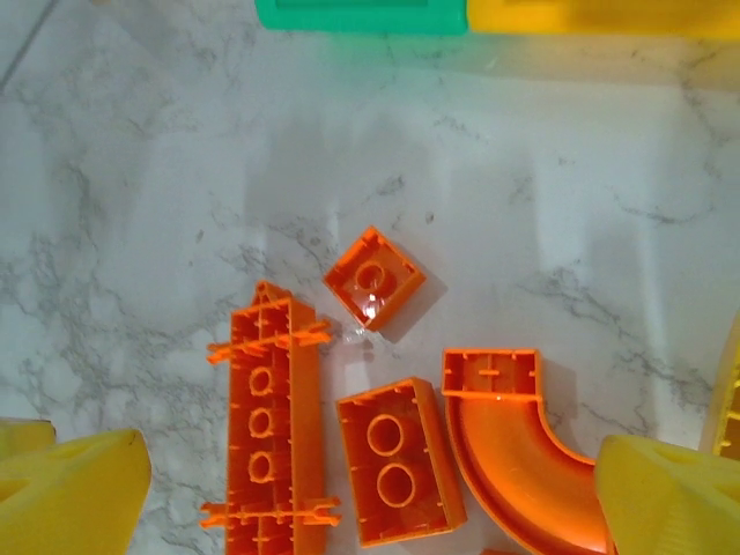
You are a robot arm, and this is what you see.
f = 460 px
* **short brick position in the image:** column 399, row 464
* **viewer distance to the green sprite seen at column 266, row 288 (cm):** not in this picture
